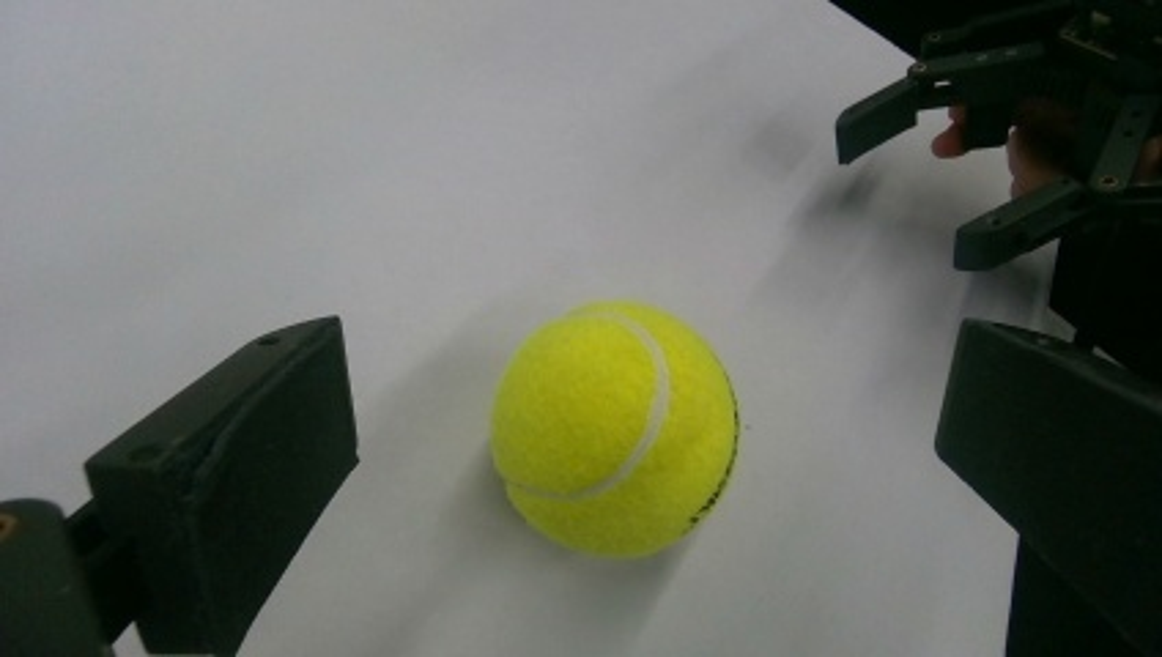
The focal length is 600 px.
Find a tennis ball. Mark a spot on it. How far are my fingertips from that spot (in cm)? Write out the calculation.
Where the fingertips would meet: at (634, 339), depth ≈ 11.2 cm
Tennis ball: at (615, 411), depth ≈ 13.2 cm
Ahead = object depth - fingertip depth = 13.2 - 11.2 = 2.0 cm
Right of the fingertips ≈ -0.2 cm
Down from the fingertips ≈ 1.6 cm
Distance = √(ahead² + right² + down²) = √(2.0² + (-0.2)² + 1.6²) = 2.6 cm
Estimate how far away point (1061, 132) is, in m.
0.268
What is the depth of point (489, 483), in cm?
17.8
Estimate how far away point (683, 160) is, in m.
0.286
